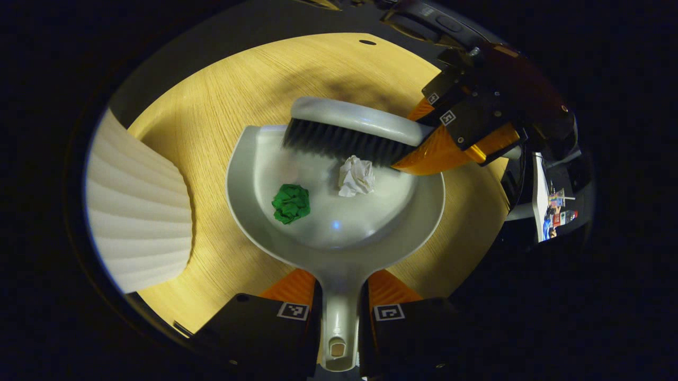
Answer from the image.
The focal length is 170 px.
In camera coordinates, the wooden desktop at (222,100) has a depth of 188 mm.
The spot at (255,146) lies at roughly 158 mm from the camera.
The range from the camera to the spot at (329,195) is 166 mm.
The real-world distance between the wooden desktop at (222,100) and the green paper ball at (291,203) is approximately 243 mm.
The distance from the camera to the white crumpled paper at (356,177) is 158 mm.
